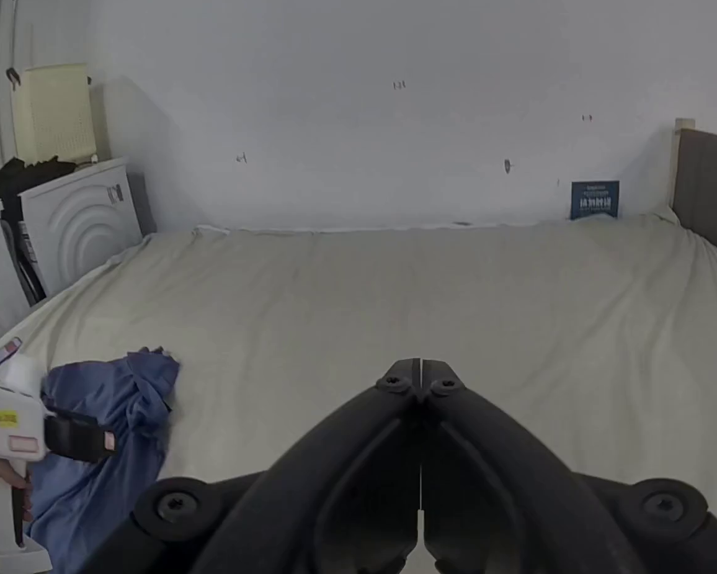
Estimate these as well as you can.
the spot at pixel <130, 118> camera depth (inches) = 53
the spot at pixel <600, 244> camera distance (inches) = 30
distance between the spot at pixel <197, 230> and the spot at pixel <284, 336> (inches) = 34
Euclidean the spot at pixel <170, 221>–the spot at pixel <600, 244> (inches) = 68
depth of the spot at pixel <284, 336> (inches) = 26
